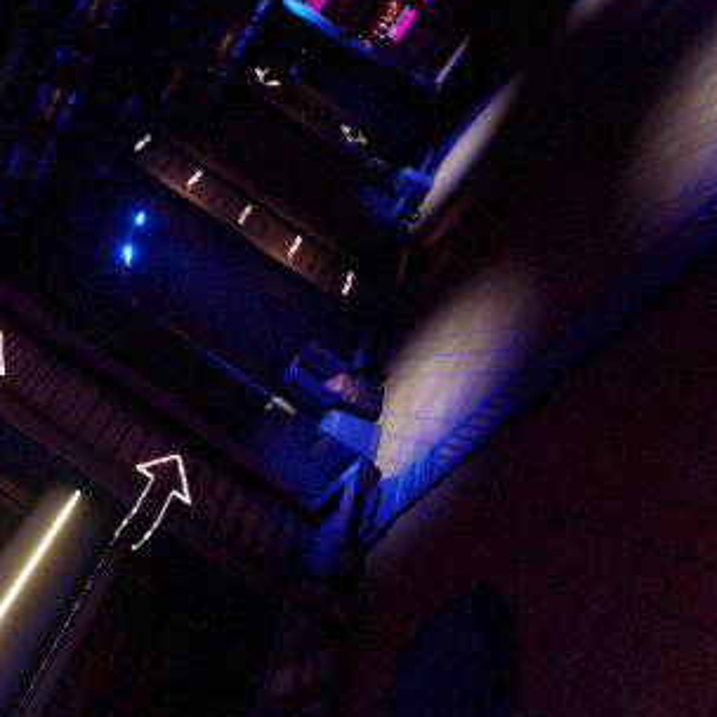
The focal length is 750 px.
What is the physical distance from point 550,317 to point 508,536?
367cm

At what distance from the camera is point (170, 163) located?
19650mm

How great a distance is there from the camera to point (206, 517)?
1325 cm

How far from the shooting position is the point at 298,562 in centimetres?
1391

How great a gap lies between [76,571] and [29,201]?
6965 millimetres

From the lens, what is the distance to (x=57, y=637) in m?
11.1

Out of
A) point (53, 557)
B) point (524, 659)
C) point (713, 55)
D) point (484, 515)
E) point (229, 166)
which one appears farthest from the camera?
point (229, 166)

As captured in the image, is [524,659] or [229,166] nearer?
[524,659]

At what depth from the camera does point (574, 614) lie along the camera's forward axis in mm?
7807

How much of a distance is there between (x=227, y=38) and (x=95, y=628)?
15.8 metres

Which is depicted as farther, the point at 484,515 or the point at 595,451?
the point at 484,515

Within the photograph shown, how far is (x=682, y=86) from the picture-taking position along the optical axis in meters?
12.5

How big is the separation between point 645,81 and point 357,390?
7.81 metres

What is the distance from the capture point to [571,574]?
8.15 metres

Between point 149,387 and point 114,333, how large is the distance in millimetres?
1672

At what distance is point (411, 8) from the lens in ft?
174

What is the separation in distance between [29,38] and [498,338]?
9176mm

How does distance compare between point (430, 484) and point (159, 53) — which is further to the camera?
point (159, 53)

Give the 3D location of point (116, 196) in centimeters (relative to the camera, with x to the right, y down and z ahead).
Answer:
(-601, -399, 1760)

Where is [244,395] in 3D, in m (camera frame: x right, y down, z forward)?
(-2.50, 0.71, 15.99)

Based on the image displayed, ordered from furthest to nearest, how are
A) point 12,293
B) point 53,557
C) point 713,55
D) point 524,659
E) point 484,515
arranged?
point 12,293 > point 713,55 > point 53,557 > point 484,515 > point 524,659

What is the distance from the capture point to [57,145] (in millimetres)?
12136

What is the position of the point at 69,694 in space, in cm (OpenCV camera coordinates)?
(-434, 489, 1143)
